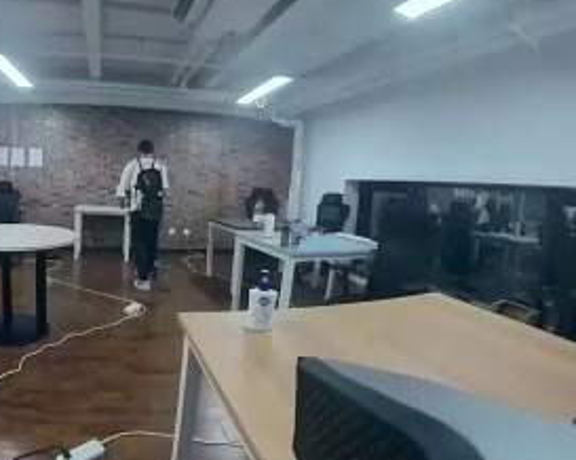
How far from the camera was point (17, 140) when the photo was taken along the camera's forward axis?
2892 millimetres

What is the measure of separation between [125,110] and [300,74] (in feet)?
7.295

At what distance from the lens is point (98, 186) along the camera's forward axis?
11.528 feet

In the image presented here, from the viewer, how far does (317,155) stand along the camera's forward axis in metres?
4.225

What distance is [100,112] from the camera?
338.2 centimetres

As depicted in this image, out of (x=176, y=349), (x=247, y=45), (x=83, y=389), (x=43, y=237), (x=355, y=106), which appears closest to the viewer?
(x=83, y=389)

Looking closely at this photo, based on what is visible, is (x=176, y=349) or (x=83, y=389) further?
(x=176, y=349)

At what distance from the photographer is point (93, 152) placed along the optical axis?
3.422 meters

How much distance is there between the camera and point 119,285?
267.4cm

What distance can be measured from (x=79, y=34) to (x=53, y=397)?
3.097 meters

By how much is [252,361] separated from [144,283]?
2486mm

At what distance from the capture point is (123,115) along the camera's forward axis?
3.531 meters

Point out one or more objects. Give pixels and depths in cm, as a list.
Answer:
- white power strip (85, 458): 78.8 cm

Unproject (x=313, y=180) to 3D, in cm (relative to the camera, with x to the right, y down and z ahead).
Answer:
(33.7, -63.2, 433.2)

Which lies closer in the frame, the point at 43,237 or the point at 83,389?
the point at 83,389

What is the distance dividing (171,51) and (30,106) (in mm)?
2009

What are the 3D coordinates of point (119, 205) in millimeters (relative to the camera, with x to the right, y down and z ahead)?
(-2109, -310, 3676)

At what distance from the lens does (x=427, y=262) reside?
1810mm
